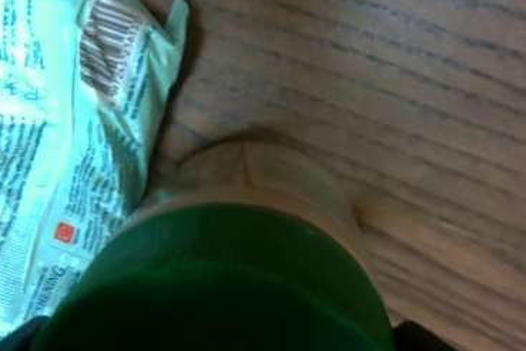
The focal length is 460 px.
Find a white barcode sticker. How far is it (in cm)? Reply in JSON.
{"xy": [116, 23], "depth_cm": 12.0}
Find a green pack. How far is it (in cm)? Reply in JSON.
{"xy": [56, 56], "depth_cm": 12.3}
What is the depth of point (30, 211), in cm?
13.4
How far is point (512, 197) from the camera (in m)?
0.142
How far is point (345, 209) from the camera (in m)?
0.143
